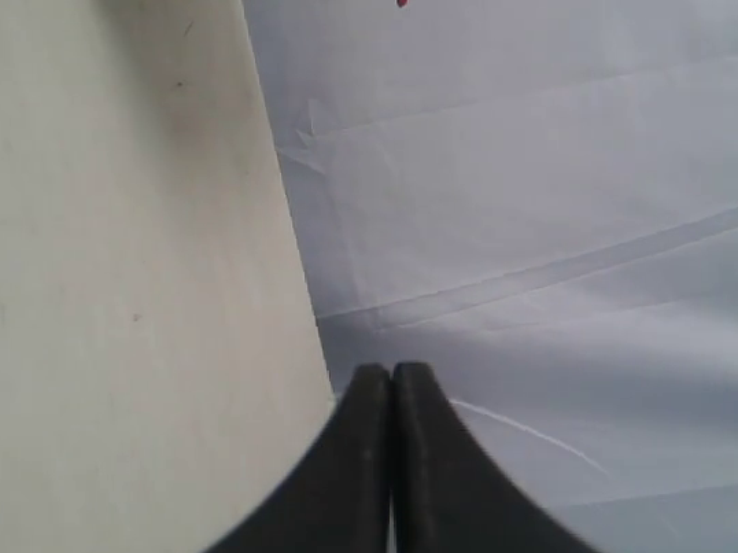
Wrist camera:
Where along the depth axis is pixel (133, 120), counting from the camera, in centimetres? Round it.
about 42 centimetres
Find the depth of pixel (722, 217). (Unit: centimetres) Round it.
about 74 centimetres
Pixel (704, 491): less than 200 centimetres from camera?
yes
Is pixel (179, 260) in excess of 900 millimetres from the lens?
no
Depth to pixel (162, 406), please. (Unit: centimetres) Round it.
about 42 centimetres
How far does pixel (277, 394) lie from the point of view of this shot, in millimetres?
about 601 millimetres
